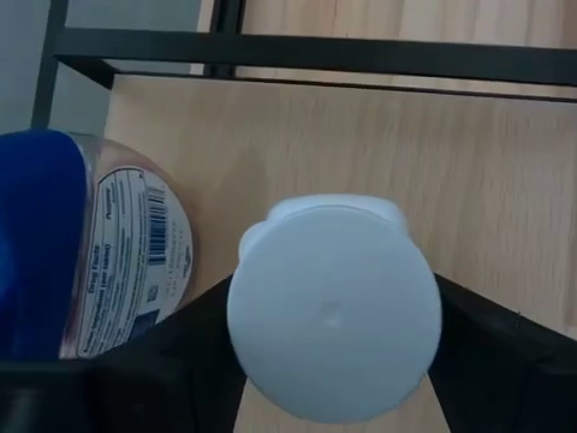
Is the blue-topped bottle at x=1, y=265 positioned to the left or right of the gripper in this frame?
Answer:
left
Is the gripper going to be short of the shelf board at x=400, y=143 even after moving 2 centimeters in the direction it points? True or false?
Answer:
true
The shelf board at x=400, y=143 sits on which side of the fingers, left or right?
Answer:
right
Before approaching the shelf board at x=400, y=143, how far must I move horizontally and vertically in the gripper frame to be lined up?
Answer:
2.6 centimeters to the right, 3.2 centimeters up
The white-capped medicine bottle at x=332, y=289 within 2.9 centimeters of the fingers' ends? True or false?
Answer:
false
